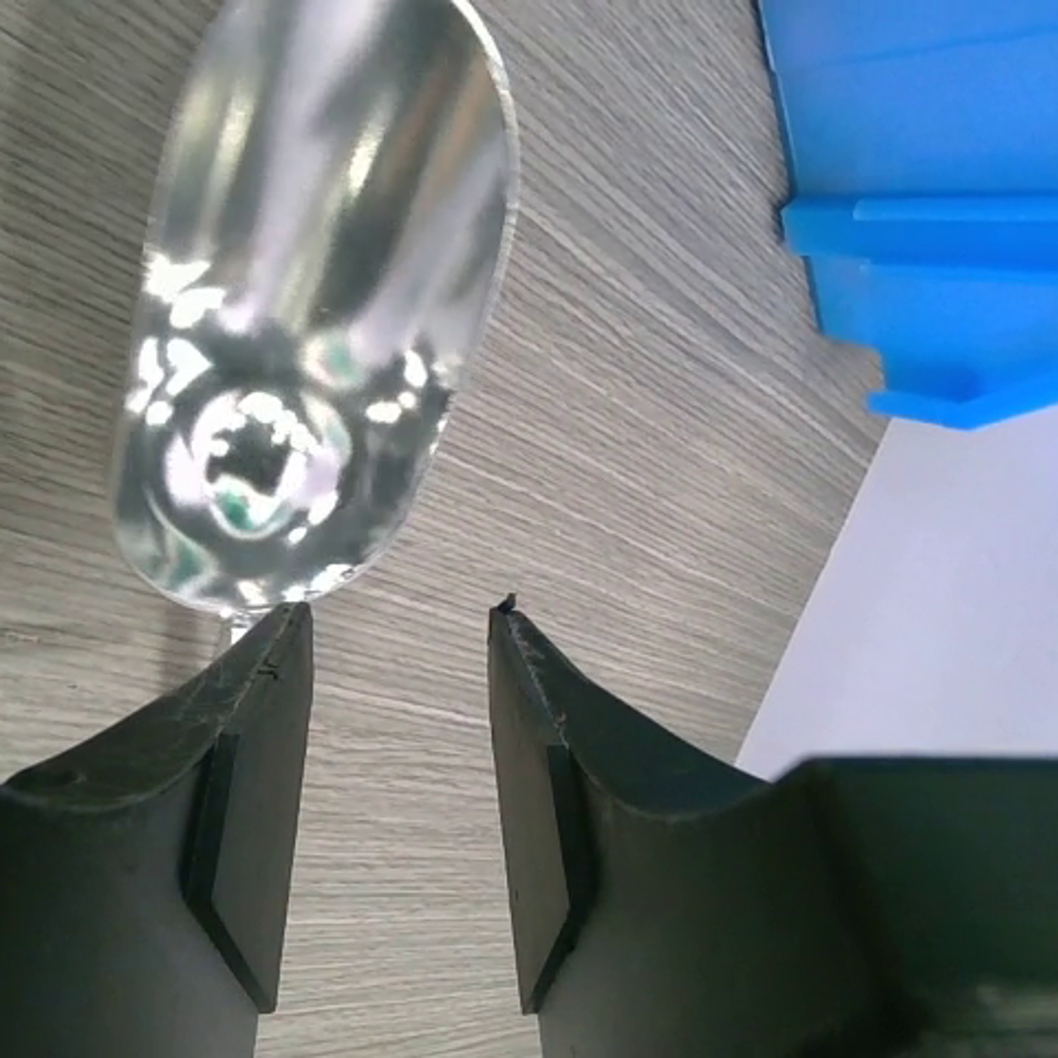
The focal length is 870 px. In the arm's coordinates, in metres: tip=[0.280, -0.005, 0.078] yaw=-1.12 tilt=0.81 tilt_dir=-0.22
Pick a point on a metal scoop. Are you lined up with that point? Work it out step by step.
Metal scoop: at (327, 252)
Where the gripper would land if it went straight down: (277, 557)
Offset right in the image ≈ 0.012 m
Offset up in the image ≈ 0.064 m
Image right, in the arm's axes = (cos(yaw), sin(yaw)) = (cos(-1.12), sin(-1.12)) = (0.436, -0.900)
Image up, in the arm's axes = (-sin(yaw), cos(yaw)) = (0.900, 0.436)
Move = offset right × image right + offset up × image up = 0.012 × (0.436, -0.900) + 0.064 × (0.900, 0.436) = (0.063, 0.017) m
New position = tip + move = (0.280, -0.005) + (0.063, 0.017) = (0.343, 0.012) m
Length of the move = √(0.063² + 0.017²) = 0.065 m
Lined up (within 0.02 m)? 0.065 ≥ 0.02, so no
